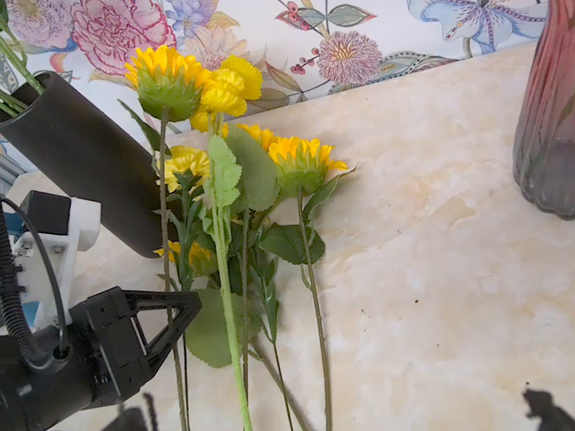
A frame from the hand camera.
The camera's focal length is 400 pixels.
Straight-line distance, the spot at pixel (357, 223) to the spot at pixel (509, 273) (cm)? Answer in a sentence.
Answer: The distance from the spot at pixel (357, 223) to the spot at pixel (509, 273) is 15.7 cm.
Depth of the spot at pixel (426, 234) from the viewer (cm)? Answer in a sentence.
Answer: The camera sees the spot at pixel (426, 234) at a depth of 37.1 cm.
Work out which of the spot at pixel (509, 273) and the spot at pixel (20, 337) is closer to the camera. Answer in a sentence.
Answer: Between the spot at pixel (509, 273) and the spot at pixel (20, 337), the lens is nearest to the spot at pixel (20, 337).
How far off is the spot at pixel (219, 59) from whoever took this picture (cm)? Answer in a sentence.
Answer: In this image, the depth of the spot at pixel (219, 59) is roughly 57.5 cm.
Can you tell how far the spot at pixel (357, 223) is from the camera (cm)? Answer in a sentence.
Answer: The scene depth at the spot at pixel (357, 223) is 41.6 cm.
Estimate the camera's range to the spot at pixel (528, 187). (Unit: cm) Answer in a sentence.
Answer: The spot at pixel (528, 187) is at a depth of 32.6 cm.
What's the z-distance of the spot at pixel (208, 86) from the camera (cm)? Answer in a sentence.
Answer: The range from the camera to the spot at pixel (208, 86) is 41.7 cm.
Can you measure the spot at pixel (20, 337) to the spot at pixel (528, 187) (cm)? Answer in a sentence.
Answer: As the crow flies, the spot at pixel (20, 337) to the spot at pixel (528, 187) is 38.7 cm.
